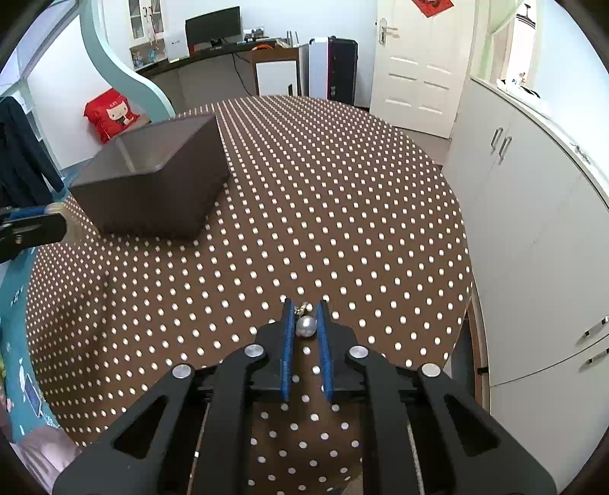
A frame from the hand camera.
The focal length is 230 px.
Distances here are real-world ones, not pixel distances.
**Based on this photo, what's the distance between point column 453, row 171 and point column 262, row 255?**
My estimate is 1238 mm.

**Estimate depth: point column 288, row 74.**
1196 mm or so.

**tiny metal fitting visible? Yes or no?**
Yes.

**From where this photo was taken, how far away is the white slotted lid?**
I don't see any white slotted lid in this image.

